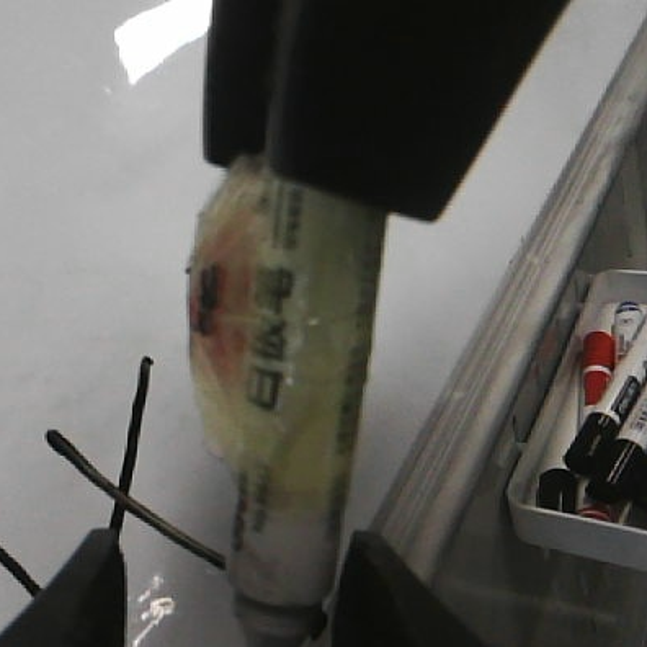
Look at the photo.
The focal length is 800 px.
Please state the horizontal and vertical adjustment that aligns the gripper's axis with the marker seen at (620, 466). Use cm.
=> Right by 18.5 cm, down by 10.8 cm.
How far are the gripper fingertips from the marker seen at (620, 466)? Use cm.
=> About 32.0 cm.
